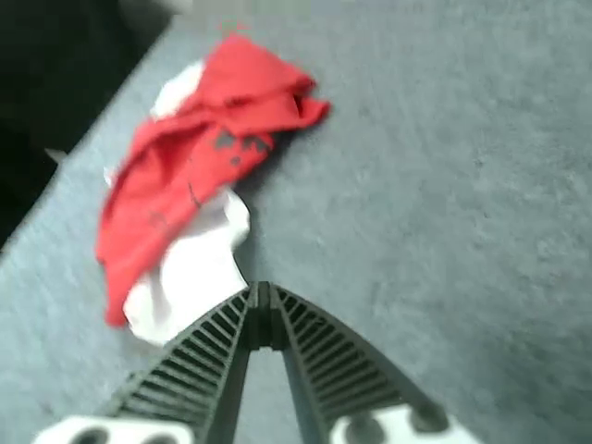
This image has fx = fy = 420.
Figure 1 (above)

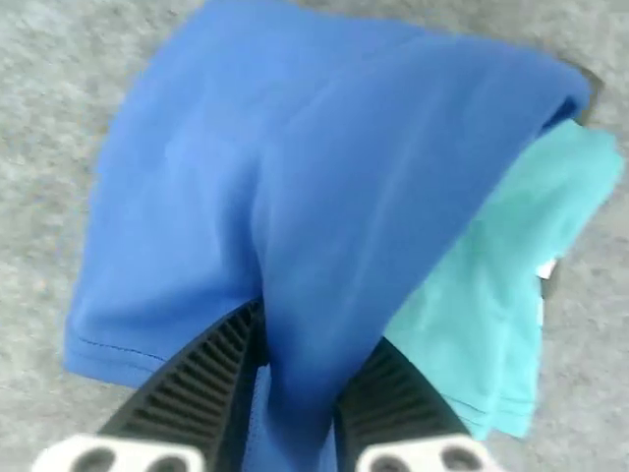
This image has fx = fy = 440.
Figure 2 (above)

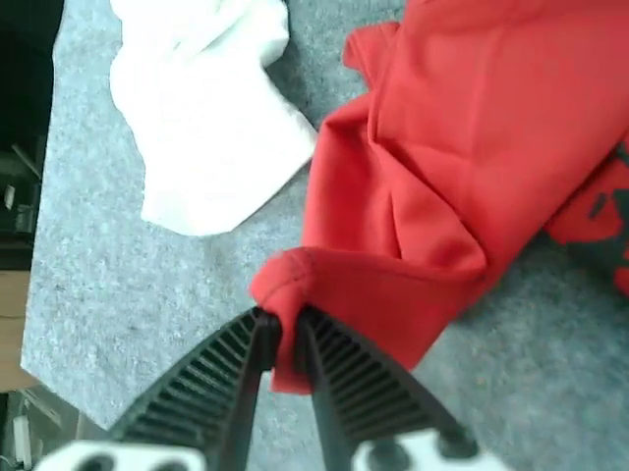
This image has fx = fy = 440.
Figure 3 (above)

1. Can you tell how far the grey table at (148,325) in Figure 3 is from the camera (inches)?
around 11.2 inches
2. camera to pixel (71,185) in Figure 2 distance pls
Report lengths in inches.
around 7.9 inches
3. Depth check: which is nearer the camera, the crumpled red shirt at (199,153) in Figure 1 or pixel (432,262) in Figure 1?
pixel (432,262) in Figure 1
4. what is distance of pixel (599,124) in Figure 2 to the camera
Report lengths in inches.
around 9.1 inches
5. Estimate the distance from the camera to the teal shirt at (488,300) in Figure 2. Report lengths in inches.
around 7.5 inches
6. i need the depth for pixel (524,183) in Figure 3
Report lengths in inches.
around 5.4 inches
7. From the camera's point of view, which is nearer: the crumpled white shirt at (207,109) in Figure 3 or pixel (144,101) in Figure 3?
the crumpled white shirt at (207,109) in Figure 3
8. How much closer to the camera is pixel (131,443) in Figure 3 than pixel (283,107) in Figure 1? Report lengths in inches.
11.7 inches
